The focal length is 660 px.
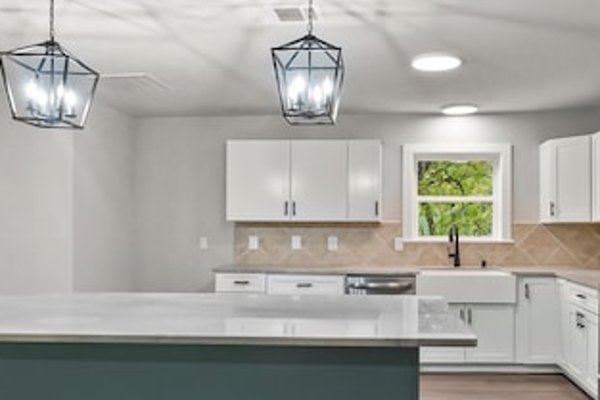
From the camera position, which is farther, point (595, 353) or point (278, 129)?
point (278, 129)

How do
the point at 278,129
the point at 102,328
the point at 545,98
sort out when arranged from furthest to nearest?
the point at 278,129
the point at 545,98
the point at 102,328

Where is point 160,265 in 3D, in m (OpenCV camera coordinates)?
(-1.31, 0.63, 6.46)

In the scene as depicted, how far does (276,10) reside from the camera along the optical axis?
335cm

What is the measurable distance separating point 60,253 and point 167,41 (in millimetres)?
2260

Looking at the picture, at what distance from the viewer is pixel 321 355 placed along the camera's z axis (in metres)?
2.36

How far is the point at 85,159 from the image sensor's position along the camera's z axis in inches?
222

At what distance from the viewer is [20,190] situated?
216 inches

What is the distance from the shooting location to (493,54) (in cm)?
405

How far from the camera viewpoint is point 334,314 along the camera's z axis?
8.41ft

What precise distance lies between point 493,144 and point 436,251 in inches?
44.4

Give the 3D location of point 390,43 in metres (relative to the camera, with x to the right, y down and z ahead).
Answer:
(0.53, -0.90, 3.88)

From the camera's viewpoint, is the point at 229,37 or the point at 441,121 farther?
the point at 441,121

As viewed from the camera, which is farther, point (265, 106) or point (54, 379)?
point (265, 106)

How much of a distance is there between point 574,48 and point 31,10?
299 centimetres

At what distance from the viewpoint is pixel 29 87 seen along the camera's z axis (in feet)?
9.19

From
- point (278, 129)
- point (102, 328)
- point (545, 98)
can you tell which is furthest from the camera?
point (278, 129)

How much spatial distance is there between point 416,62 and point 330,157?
5.98 ft

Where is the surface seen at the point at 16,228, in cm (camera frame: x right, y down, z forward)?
(-221, 24, 549)

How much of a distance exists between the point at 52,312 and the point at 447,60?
2.73m

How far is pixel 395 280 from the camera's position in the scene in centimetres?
541

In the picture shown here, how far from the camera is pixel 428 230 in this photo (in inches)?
242

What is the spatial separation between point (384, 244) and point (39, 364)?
13.2ft
